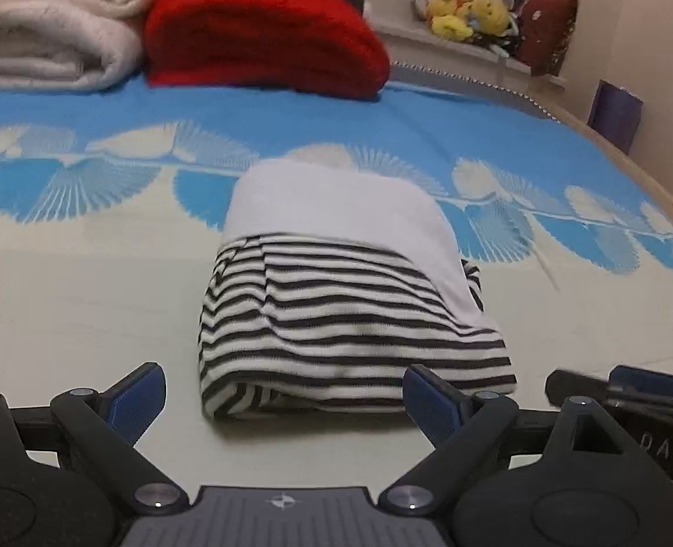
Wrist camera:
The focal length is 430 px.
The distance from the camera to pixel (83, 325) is 333 millimeters.
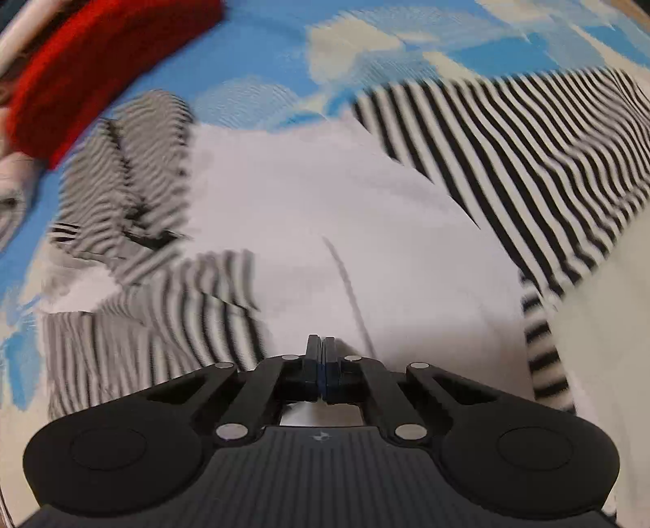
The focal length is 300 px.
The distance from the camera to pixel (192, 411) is 61 millimeters.
